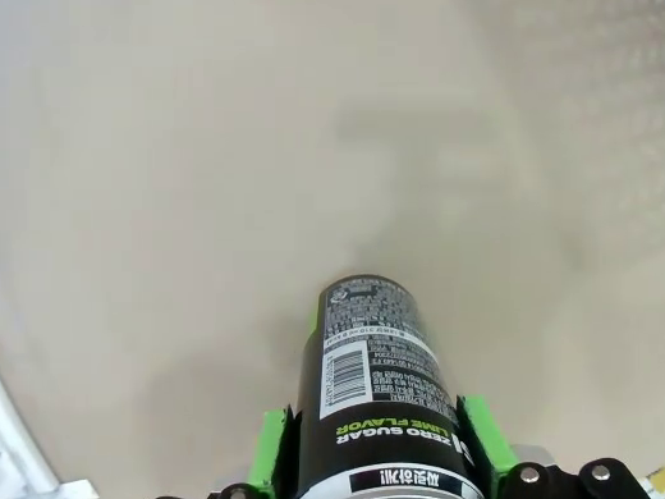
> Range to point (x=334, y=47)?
Roughly 21.9cm
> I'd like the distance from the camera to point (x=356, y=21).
Roughly 21.6cm
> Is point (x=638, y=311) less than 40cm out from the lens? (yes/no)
Yes
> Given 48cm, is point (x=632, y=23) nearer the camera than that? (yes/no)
Yes
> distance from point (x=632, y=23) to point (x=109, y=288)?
Roughly 33.3cm
